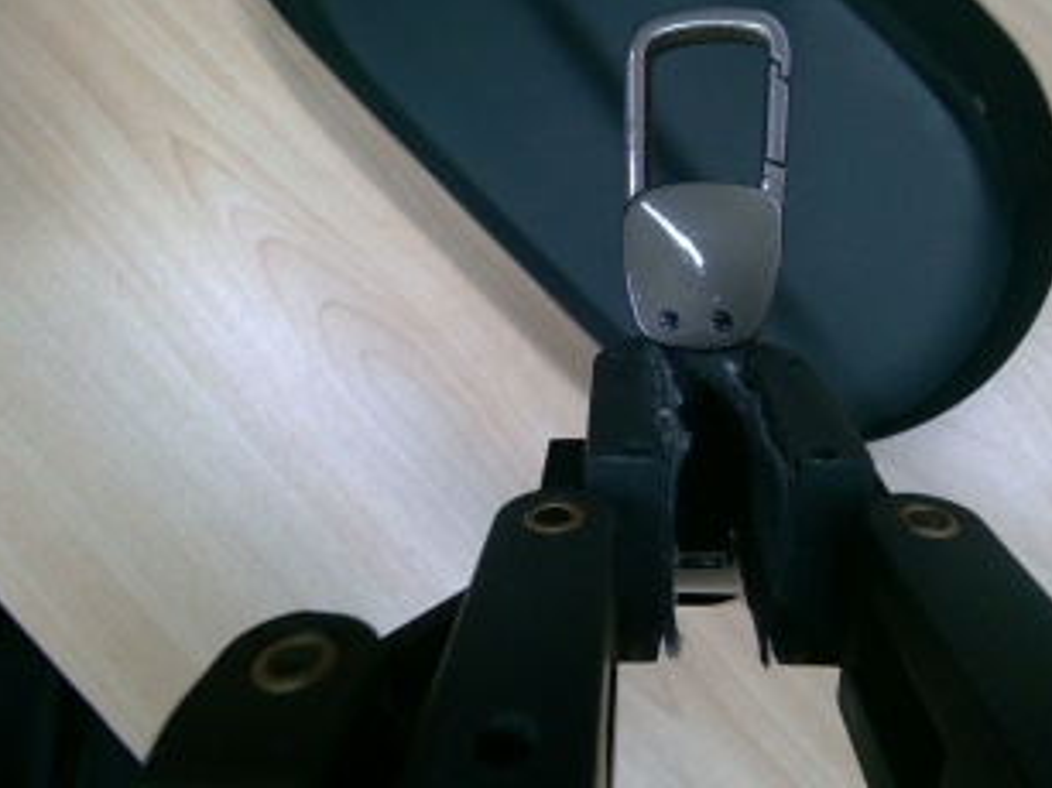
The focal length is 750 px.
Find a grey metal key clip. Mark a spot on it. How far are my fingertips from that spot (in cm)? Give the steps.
Where the fingertips would meet: at (695, 419), depth: about 11.2 cm
Grey metal key clip: at (700, 227), depth: about 10.5 cm
Forward = object depth - fingertip depth = 10.5 - 11.2 = -0.7 cm
Right of the fingertips: about 0.0 cm
Down from the fingertips: about -2.7 cm
Straight-line distance = sqrt(forward^2 + right^2 + down^2) = sqrt((-0.7)^2 + 0.0^2 + (-2.7)^2) = 2.8 cm
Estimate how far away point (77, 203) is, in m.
0.247
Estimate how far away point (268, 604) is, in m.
0.238
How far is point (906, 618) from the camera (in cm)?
6.4
